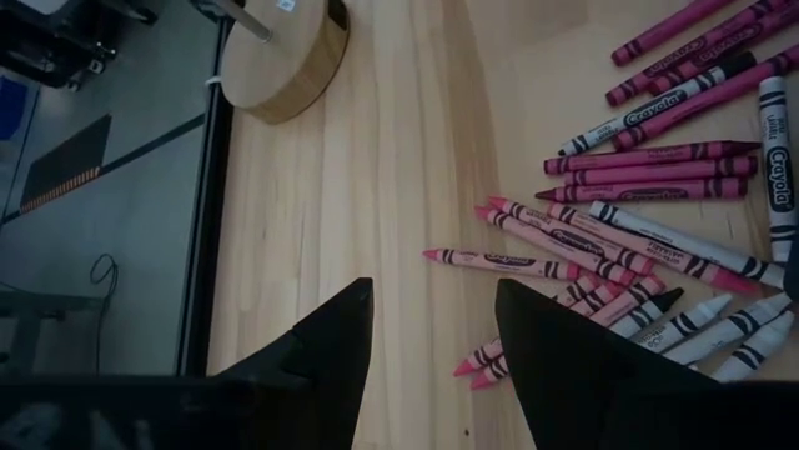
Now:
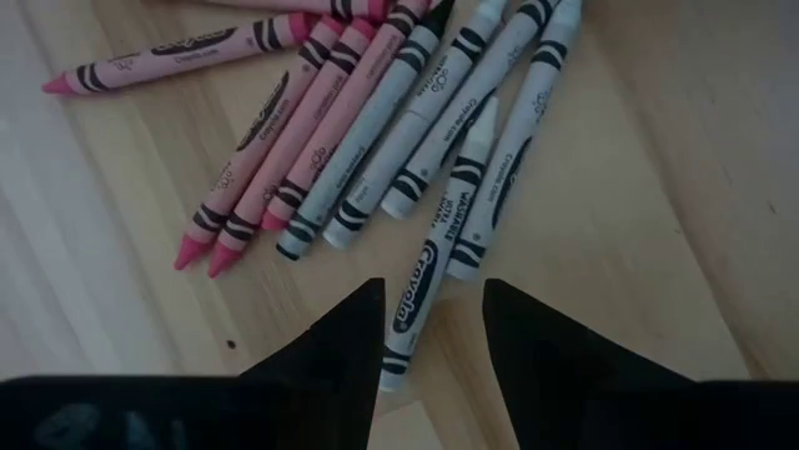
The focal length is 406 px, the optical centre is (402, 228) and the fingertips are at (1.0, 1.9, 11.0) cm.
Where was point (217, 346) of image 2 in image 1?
[458, 432]
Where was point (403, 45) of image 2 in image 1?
[636, 309]
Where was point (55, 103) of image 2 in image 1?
[424, 260]
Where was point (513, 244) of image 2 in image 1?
out of view
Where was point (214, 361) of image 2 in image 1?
[452, 441]
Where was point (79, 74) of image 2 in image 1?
[444, 253]
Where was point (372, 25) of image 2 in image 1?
[618, 290]
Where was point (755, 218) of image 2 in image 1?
out of view
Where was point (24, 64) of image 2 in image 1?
[416, 236]
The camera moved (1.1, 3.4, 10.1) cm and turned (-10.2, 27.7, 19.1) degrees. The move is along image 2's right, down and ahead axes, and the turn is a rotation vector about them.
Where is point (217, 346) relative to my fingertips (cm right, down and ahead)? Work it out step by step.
Same point in image 1: (458, 432)
Lens distortion: small
With the camera's turn undone = (458, 432) rotated by (10.2, -27.7, -19.1) degrees = (313, 355)
Disparity in x = 313 - 217 = 96 px
Pixels from centre = 313 - 402 = -89 px
Depth = (focal length * move right - pixels from centre * move ahead) / disparity = (406 * 1.1 - (-89) * 10.1) / 96 = (446.6 - (-898.9)) / 96 = 1345.5 / 96 = 14.0 cm
Right of the camera = (x - centre x) * depth / focal length = (217 - 402) * 14.0 / 406 = -6.4 cm
Down from the camera = (y - centre y) * depth / focal length = (346 - 228) * 14.0 / 406 = 4.1 cm
From the fingertips = (right, down, depth) - fingertips = (-6.4, 4.1, 14.0) - (1.0, 1.9, 11.0) = (-7.4, 2.2, 3.0) cm
Would closing now pinch that exact spot? no
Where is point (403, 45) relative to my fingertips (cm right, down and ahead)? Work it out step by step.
Same point in image 1: (636, 309)
Lens distortion: small
With the camera's turn undone = (636, 309) rotated by (10.2, -27.7, -19.1) degrees = (420, 191)
Disparity in y = 191 - 45 = 146 px
Pixels from centre = 191 - 228 = -37 px
Depth = (focal length * move down - pixels from centre * move ahead) / disparity = (406 * 3.4 - (-37) * 10.1) / 146 = (1380.4 - (-373.7)) / 146 = 1754.1 / 146 = 12.0 cm
Right of the camera = (x - centre x) * depth / focal length = (403 - 402) * 12.0 / 406 = 0.0 cm
Down from the camera = (y - centre y) * depth / focal length = (45 - 228) * 12.0 / 406 = -5.4 cm
From the fingertips = (right, down, depth) - fingertips = (0.0, -5.4, 12.0) - (1.0, 1.9, 11.0) = (-1.0, -7.3, 1.0) cm
Would closing now pinch that exact spot? no
